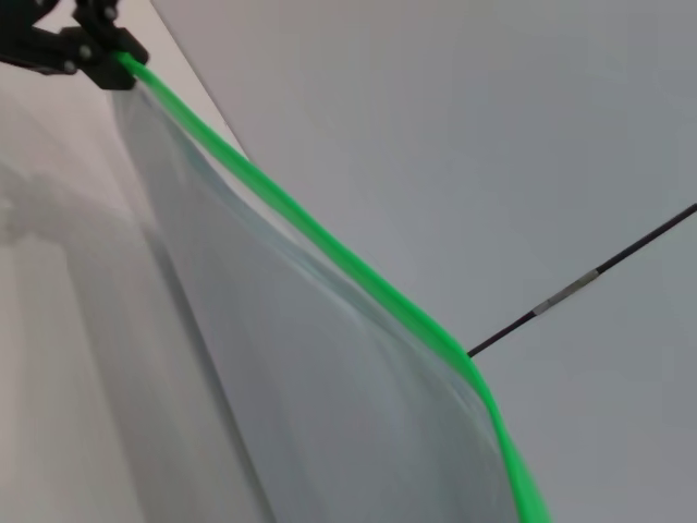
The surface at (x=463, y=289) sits 41 centimeters from the camera.
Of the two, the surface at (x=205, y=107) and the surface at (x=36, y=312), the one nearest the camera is the surface at (x=36, y=312).
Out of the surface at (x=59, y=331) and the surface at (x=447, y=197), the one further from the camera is the surface at (x=447, y=197).
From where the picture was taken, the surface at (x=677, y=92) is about 34 centimeters away.
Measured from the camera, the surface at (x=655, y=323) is 35 centimeters away.
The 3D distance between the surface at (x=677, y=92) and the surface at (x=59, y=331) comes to 33 centimeters.
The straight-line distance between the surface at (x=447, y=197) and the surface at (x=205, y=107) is 21 centimeters.
